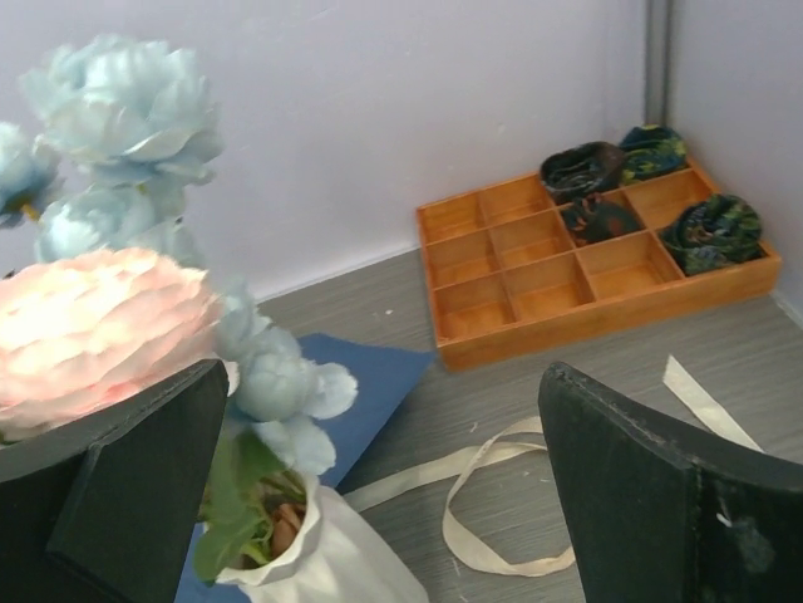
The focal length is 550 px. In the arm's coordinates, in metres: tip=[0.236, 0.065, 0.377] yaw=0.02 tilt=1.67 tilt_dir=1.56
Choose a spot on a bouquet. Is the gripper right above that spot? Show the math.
Bouquet: at (90, 323)
Going straight down, the gripper lands: below the image
Offset right in the image ~ -0.078 m
Offset up in the image ~ 0.015 m
Image right, in the arm's axes = (cos(yaw), sin(yaw)) = (cos(0.02), sin(0.02)) = (1.000, 0.020)
Image up, in the arm's axes = (-sin(yaw), cos(yaw)) = (-0.020, 1.000)
Move = offset right * image right + offset up * image up = -0.078 * (1.000, 0.020) + 0.015 * (-0.020, 1.000) = (-0.078, 0.013) m
New position = tip + move = (0.236, 0.065) + (-0.078, 0.013) = (0.158, 0.078) m
Length of the move = sqrt((-0.078)**2 + 0.013**2) = 0.079 m
Lined up (within 0.02 m)? 0.079 >= 0.02, so no
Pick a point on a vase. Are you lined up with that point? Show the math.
Vase: at (338, 565)
Going straight down, the gripper lands: below the image
Offset right in the image ~ -0.082 m
Offset up in the image ~ 0.019 m
Image right, in the arm's axes = (cos(yaw), sin(yaw)) = (cos(0.02), sin(0.02)) = (1.000, 0.020)
Image up, in the arm's axes = (-sin(yaw), cos(yaw)) = (-0.020, 1.000)
Move = offset right * image right + offset up * image up = -0.082 * (1.000, 0.020) + 0.019 * (-0.020, 1.000) = (-0.082, 0.017) m
New position = tip + move = (0.236, 0.065) + (-0.082, 0.017) = (0.154, 0.082) m
Length of the move = sqrt((-0.082)**2 + 0.017**2) = 0.084 m
Lined up (within 0.02 m)? 0.084 >= 0.02, so no
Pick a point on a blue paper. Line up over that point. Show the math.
Blue paper: at (385, 369)
Going straight down, the gripper lands: below the image
Offset right in the image ~ -0.102 m
Offset up in the image ~ 0.270 m
Image right, in the arm's axes = (cos(yaw), sin(yaw)) = (cos(0.02), sin(0.02)) = (1.000, 0.020)
Image up, in the arm's axes = (-sin(yaw), cos(yaw)) = (-0.020, 1.000)
Move = offset right * image right + offset up * image up = -0.102 * (1.000, 0.020) + 0.270 * (-0.020, 1.000) = (-0.107, 0.268) m
New position = tip + move = (0.236, 0.065) + (-0.107, 0.268) = (0.129, 0.333) m
Length of the move = sqrt((-0.107)**2 + 0.268**2) = 0.289 m
Already lined up (within 0.02 m)? 0.289 >= 0.02, so no
